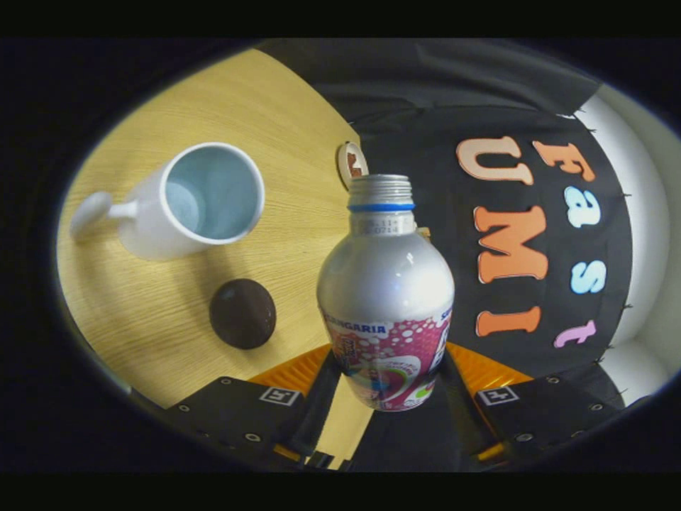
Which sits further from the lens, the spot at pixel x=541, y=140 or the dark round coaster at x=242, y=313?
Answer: spot at pixel x=541, y=140
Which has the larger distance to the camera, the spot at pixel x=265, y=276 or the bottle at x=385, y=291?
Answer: spot at pixel x=265, y=276
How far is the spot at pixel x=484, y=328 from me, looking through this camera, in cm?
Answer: 73.5
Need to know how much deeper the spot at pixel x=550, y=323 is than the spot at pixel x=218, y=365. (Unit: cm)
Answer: 42.3
